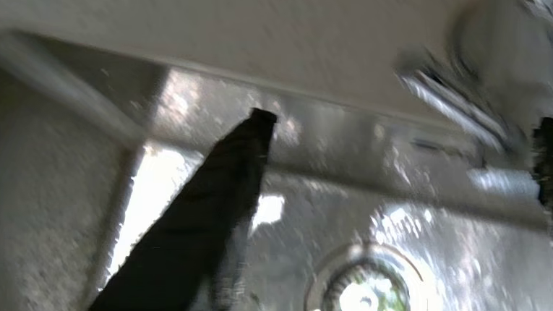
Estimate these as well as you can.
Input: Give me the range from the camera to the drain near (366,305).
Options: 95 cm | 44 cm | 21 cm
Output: 44 cm
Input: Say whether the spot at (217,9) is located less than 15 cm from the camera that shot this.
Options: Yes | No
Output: No
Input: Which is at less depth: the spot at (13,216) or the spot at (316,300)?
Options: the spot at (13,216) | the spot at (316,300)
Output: the spot at (13,216)
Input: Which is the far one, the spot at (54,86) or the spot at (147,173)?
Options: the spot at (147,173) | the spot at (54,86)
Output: the spot at (147,173)
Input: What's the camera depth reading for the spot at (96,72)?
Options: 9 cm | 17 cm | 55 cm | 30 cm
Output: 30 cm
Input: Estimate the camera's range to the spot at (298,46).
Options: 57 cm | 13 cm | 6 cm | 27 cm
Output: 27 cm
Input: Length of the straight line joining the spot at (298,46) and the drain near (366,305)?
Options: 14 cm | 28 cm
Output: 28 cm
